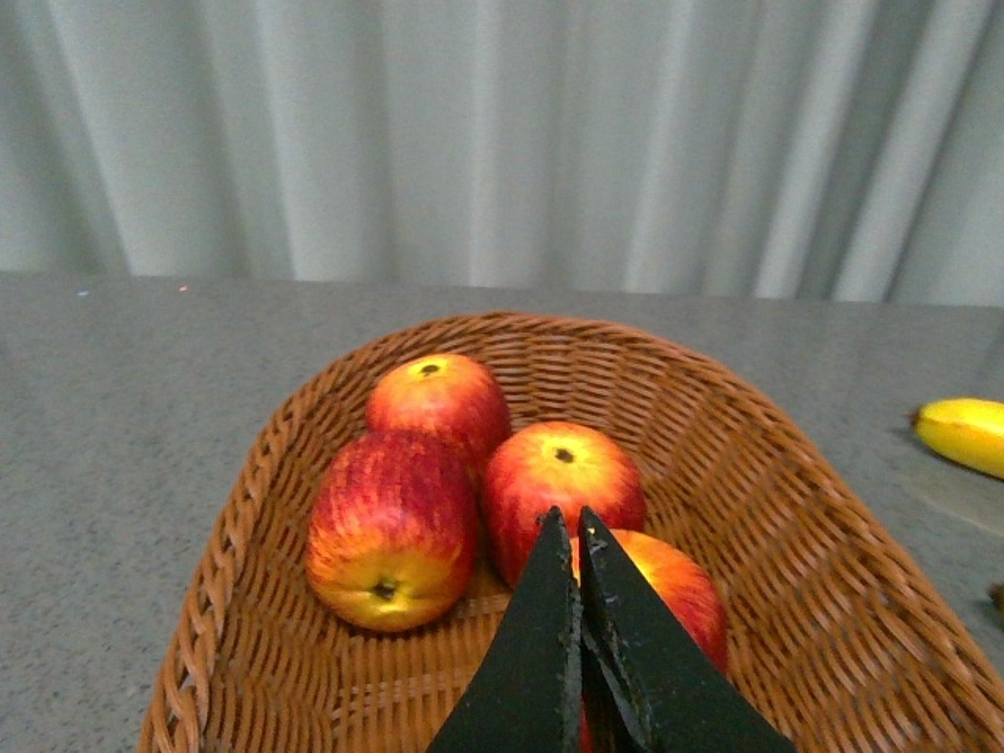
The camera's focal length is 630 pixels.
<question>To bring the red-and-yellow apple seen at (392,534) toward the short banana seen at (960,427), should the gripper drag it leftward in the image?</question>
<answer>no</answer>
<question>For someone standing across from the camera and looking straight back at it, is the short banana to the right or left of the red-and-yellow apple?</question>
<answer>left</answer>
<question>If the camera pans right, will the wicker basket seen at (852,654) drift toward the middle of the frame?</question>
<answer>yes</answer>
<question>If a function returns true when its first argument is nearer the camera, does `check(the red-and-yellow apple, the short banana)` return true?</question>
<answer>yes</answer>
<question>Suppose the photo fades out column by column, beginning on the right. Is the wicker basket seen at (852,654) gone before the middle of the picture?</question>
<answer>yes</answer>
